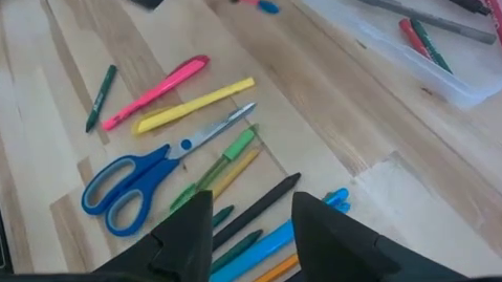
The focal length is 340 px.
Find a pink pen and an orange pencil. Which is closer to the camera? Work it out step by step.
Pink pen: at (193, 65), depth ≈ 37.5 cm
Orange pencil: at (288, 263), depth ≈ 27.2 cm
Depths: 27.2 < 37.5
Closer: orange pencil
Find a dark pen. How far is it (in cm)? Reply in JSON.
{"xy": [111, 71], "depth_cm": 40.7}
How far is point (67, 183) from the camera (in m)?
0.361
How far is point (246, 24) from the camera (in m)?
0.389
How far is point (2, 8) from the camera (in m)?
0.527
